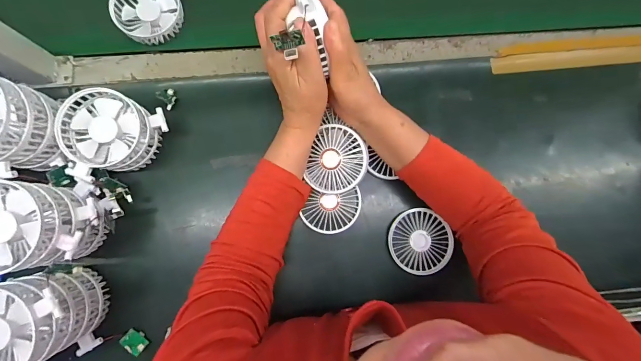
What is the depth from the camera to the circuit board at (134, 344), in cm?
41.6
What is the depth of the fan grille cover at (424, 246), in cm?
45.1
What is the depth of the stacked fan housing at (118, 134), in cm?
40.6
